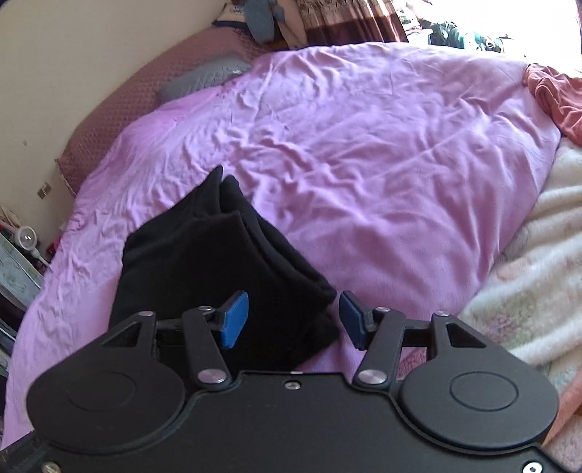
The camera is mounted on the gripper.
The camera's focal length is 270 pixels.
Input: Camera distance of the grey pillow near 207,76?
[A] 1.56 metres
[B] 1.03 metres
Output: A
Input: Quick one: the sheet near 382,163 or point 431,295, which is farther out from the camera?
[A] the sheet near 382,163
[B] point 431,295
Output: A
Input: Which object, point 383,238 or point 195,79, has more distance to the camera?
[A] point 195,79
[B] point 383,238
Output: A
Input: I need to know which is nearer the camera, point 300,18 or point 507,224.
[A] point 300,18
[B] point 507,224
Output: B
Input: How far is point 314,30 from me, looking through this camera?
[A] 0.77 metres
[B] 1.52 metres
Output: B
